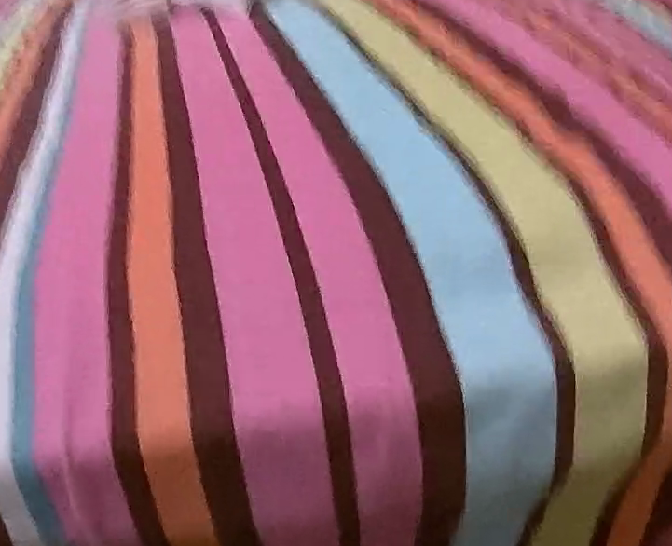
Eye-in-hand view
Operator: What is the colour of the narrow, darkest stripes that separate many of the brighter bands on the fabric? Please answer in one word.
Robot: Maroon
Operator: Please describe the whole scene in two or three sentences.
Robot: A striped fabric fills nearly the entire view, with bands of pink, orange, light blue, yellowish green and dark maroon. The stripes run from the far side towards the camera and bend near the lower part of the image, where the cloth appears to fold over an edge. The image is somewhat blurry, particularly towards the top.
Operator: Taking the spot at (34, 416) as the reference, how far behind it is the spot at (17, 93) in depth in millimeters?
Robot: 192
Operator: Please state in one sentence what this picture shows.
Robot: The picture shows a close view of a fabric covered in multicoloured stripes.
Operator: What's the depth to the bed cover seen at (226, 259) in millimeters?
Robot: 193
